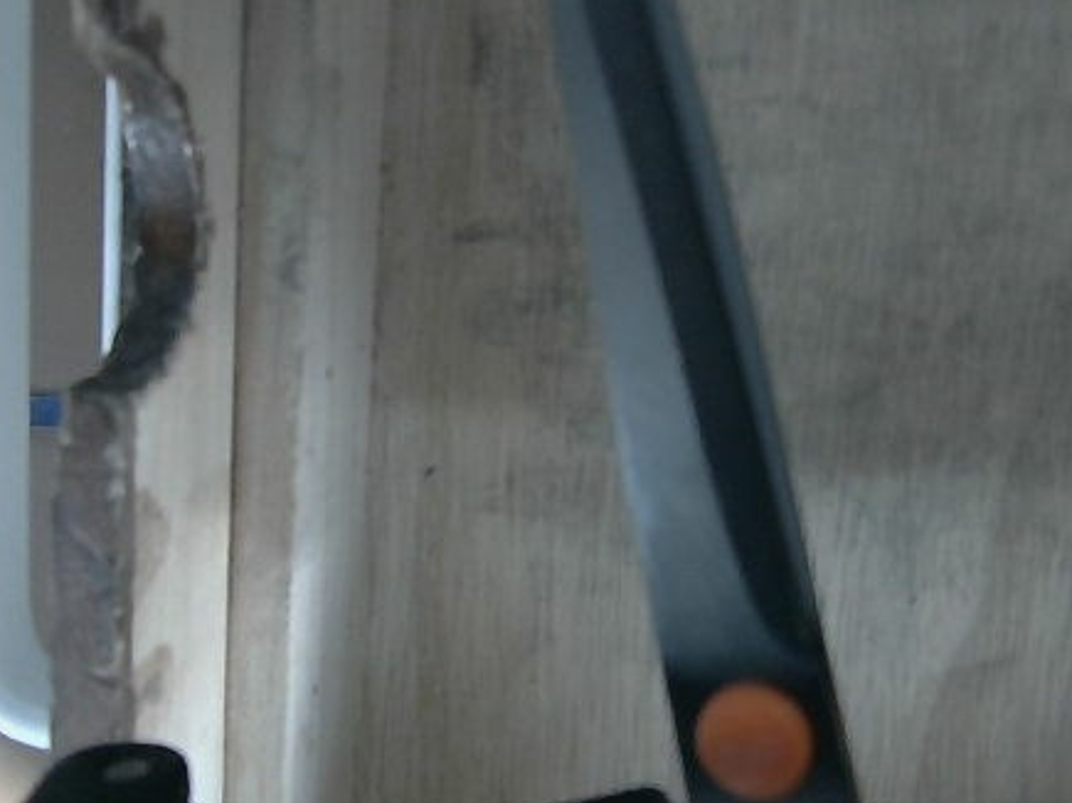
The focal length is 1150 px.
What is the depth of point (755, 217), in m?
0.191
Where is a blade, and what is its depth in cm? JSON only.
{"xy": [723, 557], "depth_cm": 10.1}
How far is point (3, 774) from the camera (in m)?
0.331
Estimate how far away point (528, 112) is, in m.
0.192
